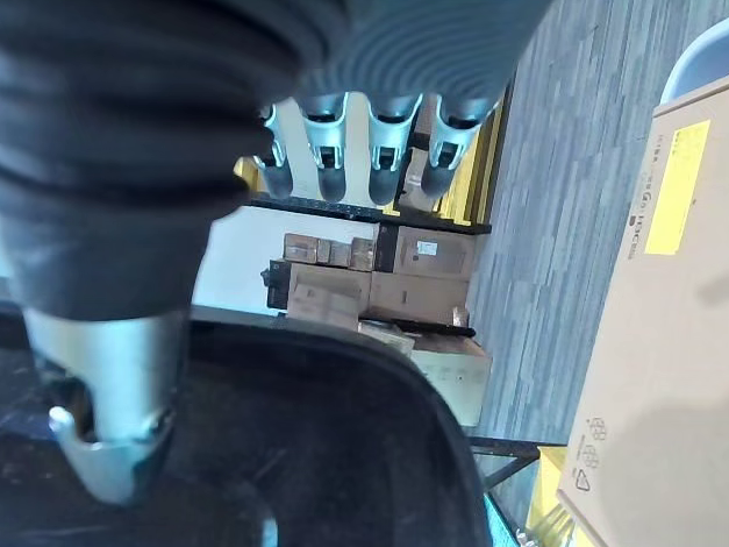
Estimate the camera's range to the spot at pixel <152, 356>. From the lens, the spot at pixel <152, 356> is about 8.4 centimeters away.
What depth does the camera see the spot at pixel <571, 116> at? The distance from the camera to the spot at pixel <571, 116> is 137.1 centimeters.
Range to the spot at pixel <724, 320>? The scene depth at the spot at pixel <724, 320> is 27.0 centimeters.
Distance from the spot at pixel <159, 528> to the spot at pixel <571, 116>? The straight-line distance between the spot at pixel <571, 116> and the spot at pixel <159, 528> is 162.0 centimeters.
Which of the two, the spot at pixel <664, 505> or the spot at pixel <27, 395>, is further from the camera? Of the spot at pixel <664, 505> and the spot at pixel <27, 395>, the more remote from the camera is the spot at pixel <664, 505>.
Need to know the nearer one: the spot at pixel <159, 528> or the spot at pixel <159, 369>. In the comparison between the spot at pixel <159, 528> and the spot at pixel <159, 369>, the closer to the camera is the spot at pixel <159, 369>.
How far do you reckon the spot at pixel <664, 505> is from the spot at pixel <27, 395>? The distance from the spot at pixel <664, 505> to the spot at pixel <27, 395> is 39.8 centimeters.
